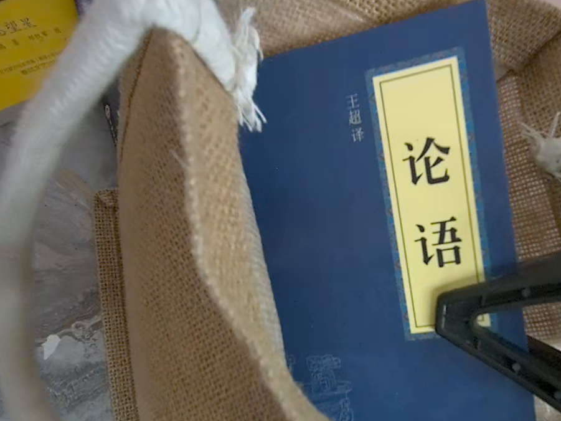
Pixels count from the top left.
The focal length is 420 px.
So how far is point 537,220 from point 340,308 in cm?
11.4 cm

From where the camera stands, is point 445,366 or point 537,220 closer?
Point 445,366

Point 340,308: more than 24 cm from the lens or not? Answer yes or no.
No

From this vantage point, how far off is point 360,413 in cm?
15.7 cm

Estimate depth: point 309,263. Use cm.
16.4 cm

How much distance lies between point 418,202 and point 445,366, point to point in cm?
6.0 cm

